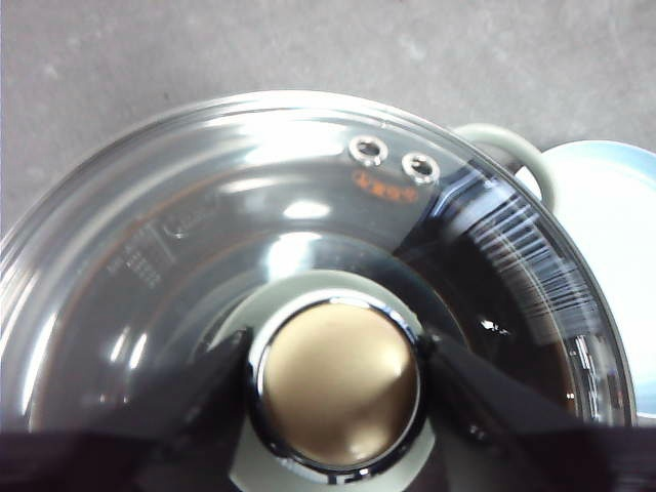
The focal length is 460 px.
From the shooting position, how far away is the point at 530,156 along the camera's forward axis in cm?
23.1

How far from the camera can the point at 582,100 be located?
405 mm

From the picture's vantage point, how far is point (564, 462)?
6.5 centimetres

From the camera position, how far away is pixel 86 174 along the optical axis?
0.540 feet

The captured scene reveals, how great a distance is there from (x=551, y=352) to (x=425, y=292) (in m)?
0.05

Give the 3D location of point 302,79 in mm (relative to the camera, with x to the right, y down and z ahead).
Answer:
(-27, -137, 382)

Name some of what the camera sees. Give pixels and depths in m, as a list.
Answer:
- knob [338,374]: 0.106 m

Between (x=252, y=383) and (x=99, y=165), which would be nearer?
(x=252, y=383)

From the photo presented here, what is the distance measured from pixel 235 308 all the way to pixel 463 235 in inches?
3.75

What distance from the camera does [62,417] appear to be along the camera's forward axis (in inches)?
6.08

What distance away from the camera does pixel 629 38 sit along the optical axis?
1.433ft

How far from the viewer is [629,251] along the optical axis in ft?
1.17

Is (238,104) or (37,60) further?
(37,60)

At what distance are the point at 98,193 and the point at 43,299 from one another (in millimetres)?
40

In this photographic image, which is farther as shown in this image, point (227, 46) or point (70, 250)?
point (227, 46)

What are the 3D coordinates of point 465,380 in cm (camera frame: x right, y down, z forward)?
(2.7, 2.8, 9.7)

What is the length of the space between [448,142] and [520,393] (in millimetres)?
120

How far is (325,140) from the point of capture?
0.18m
